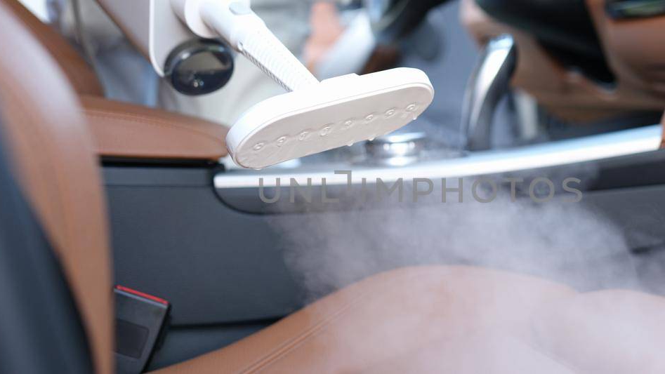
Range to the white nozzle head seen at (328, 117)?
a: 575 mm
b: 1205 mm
a
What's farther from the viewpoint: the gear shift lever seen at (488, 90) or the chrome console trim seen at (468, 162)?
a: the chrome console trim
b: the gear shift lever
b
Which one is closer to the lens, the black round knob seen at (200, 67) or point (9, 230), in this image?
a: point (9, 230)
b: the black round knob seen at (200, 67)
a
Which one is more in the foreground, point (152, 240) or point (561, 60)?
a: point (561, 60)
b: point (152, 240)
b
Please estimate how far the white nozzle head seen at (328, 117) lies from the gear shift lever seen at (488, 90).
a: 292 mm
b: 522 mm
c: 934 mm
b
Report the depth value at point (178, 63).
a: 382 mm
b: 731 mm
b
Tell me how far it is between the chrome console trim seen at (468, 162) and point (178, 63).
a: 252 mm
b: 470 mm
a
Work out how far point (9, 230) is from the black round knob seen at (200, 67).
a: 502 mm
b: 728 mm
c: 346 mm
c
